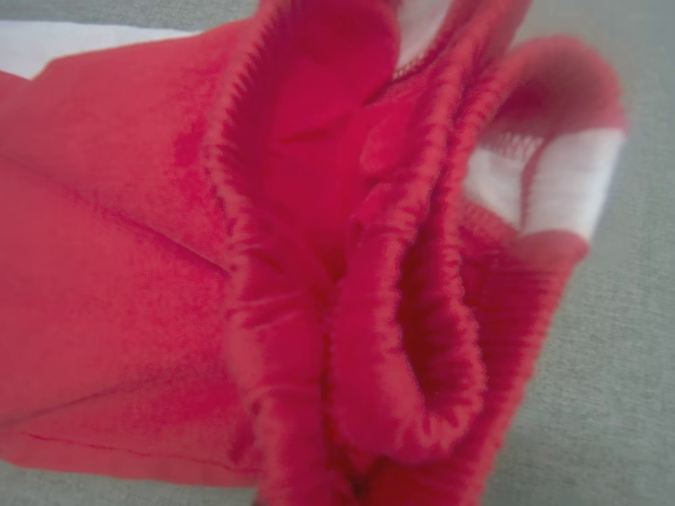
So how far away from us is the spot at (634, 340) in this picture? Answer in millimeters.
approximately 112 millimeters
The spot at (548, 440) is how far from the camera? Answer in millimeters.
approximately 103 millimeters
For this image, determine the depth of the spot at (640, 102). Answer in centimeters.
approximately 14.4 centimeters
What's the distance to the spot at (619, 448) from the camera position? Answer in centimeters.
approximately 10.2 centimeters
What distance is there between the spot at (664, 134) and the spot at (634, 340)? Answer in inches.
approximately 3.8 inches
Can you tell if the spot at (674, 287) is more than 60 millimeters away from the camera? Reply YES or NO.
YES
